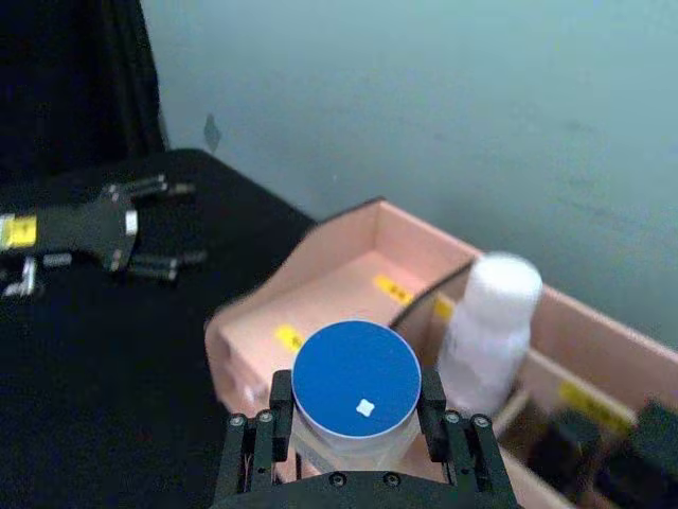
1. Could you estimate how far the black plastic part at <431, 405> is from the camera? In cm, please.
In this image, the depth of the black plastic part at <431, 405> is roughly 12.9cm.
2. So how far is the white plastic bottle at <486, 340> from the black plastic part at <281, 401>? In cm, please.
The segment joining the white plastic bottle at <486, 340> and the black plastic part at <281, 401> has a length of 13.0cm.
